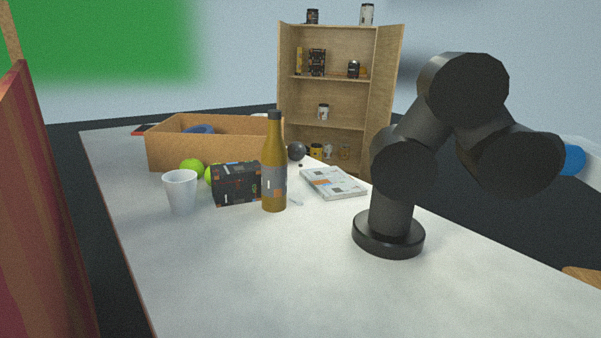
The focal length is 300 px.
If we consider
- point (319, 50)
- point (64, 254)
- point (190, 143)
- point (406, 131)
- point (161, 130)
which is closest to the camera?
point (406, 131)

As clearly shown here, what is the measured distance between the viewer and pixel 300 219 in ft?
2.233

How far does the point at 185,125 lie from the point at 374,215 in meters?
0.796

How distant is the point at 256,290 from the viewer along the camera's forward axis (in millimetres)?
482

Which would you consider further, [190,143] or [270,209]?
[190,143]

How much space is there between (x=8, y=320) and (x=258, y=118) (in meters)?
0.917

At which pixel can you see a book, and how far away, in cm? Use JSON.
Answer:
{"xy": [333, 183], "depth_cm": 83.2}

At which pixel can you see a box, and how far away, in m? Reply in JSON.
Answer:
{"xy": [236, 182], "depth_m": 0.710}

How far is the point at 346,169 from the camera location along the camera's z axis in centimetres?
214.3

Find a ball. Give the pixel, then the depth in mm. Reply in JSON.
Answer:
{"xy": [296, 151], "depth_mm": 978}

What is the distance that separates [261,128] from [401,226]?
0.677m

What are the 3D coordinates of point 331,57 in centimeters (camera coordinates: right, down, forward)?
(22.3, -79.7, 217.0)

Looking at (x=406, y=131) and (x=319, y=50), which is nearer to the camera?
(x=406, y=131)

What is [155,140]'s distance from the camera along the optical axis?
855 mm

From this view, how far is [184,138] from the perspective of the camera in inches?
33.57

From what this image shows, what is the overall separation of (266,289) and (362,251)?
0.201 meters

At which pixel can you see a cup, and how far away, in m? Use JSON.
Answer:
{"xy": [181, 191], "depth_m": 0.644}

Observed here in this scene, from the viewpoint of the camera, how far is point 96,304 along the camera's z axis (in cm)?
136.9

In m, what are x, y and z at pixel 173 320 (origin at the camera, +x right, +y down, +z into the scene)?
(-0.177, 0.211, 0.423)

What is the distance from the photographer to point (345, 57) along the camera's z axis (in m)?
2.150

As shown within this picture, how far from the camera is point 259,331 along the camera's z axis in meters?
0.412
